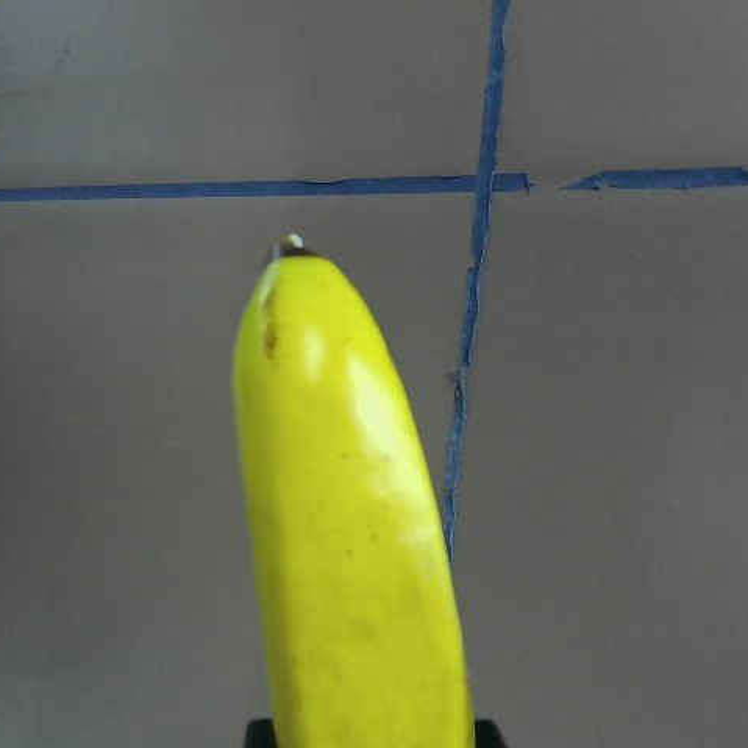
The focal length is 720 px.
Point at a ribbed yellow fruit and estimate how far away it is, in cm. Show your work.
Location: (361, 625)
Endpoints: (248, 510), (431, 486)
Span in the image = √((431 − 248)² + (510 − 486)²) = 185 px
Physical span ≈ 3.4 cm
Distance from the camera = focal length × physical span / span in the image = 720 × 3.4 / 185 = 13.2 cm
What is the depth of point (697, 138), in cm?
36.3
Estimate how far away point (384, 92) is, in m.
0.434
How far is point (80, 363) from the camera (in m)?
0.505
